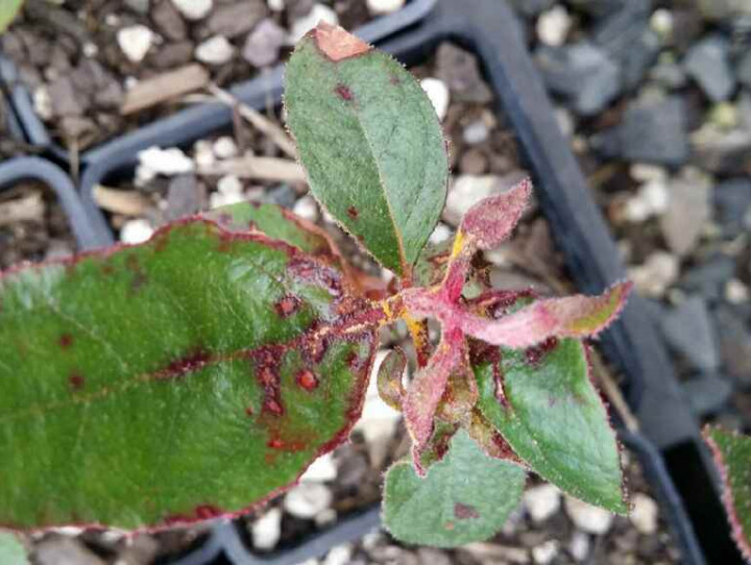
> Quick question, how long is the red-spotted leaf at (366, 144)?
2.7 cm.
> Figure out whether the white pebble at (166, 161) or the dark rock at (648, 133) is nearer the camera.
The white pebble.
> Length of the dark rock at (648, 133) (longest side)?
1.7 cm.
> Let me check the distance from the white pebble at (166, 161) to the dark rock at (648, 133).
9.1 cm.
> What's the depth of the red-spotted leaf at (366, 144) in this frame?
15.8 cm.
